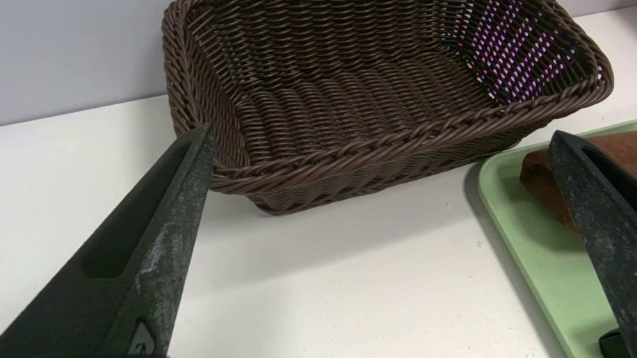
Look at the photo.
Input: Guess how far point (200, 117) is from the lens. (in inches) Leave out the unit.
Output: 11.5
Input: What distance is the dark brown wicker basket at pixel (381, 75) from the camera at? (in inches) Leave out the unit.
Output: 16.8
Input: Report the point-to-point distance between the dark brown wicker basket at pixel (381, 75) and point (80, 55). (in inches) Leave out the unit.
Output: 10.5
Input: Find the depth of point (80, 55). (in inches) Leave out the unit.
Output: 15.3
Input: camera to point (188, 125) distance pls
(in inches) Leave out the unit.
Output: 10.9
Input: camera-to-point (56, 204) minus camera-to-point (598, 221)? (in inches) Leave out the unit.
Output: 11.1
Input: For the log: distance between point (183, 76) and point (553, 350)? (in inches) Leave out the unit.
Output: 11.9
